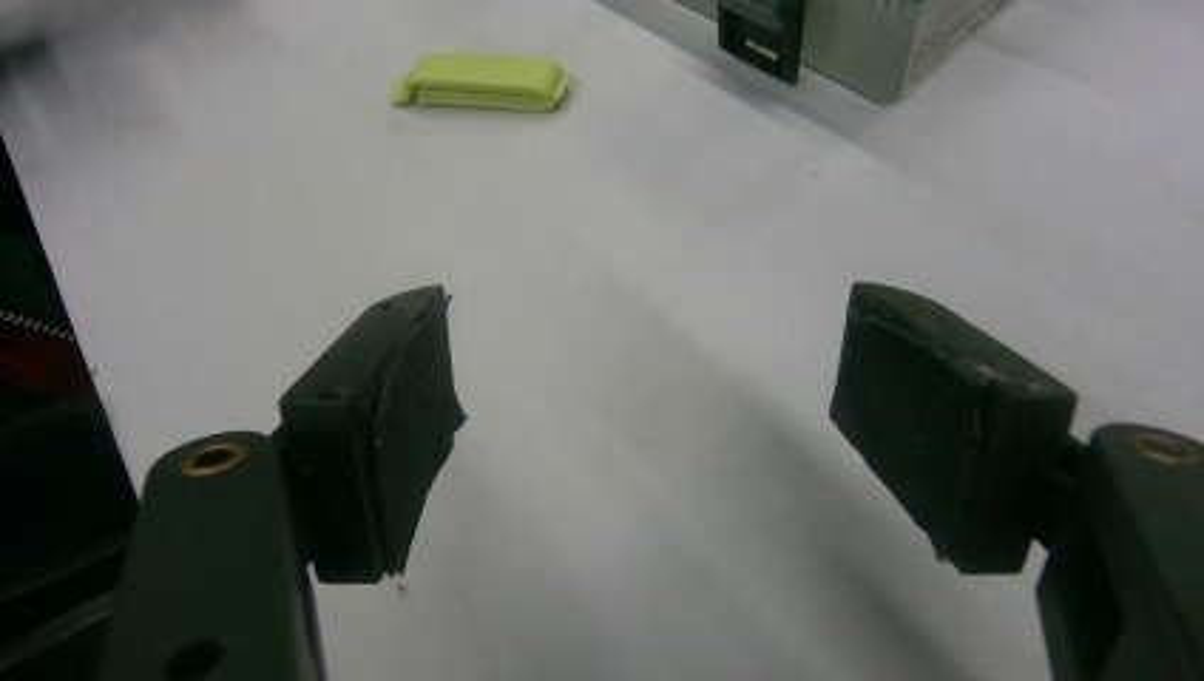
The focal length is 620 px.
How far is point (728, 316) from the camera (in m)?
0.145
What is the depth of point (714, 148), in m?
0.170
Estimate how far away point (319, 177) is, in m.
0.209
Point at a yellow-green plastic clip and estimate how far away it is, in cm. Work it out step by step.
Position in the image: (484, 80)
Endpoints: (480, 105), (482, 54)
Size in the image = sqrt((482 - 480)^2 + (105 - 54)^2) = 51 px
True size ≈ 1.6 cm
Depth = focal length * true size / size in the image = 620 * 1.6 / 51 = 19.5 cm
